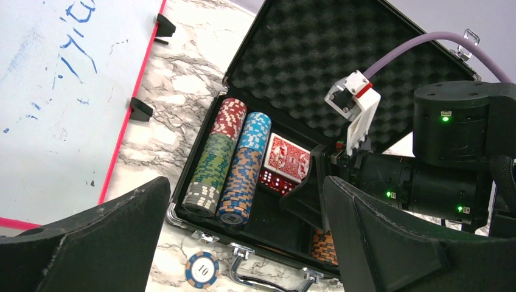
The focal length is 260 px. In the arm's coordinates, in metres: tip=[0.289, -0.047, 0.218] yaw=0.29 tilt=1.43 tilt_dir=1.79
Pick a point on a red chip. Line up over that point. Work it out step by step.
Red chip: at (230, 117)
Going straight down, the gripper lands at: (172, 246)
Gap right in the picture ≈ 0.041 m
Gap up in the picture ≈ 0.168 m
Picture right, in the arm's axes = (cos(yaw), sin(yaw)) = (cos(0.29), sin(0.29)) = (0.958, 0.286)
Picture up, in the arm's axes = (-sin(yaw), cos(yaw)) = (-0.286, 0.958)
Move = gap right · picture right + gap up · picture up = 0.041 · (0.958, 0.286) + 0.168 · (-0.286, 0.958) = (-0.009, 0.173) m
Target = tip + move = (0.289, -0.047) + (-0.009, 0.173) = (0.280, 0.126) m
Distance to move = √((-0.009)² + 0.173²) = 0.173 m
Lined up before moving (within 0.02 m)? 0.173 ≥ 0.02, so no
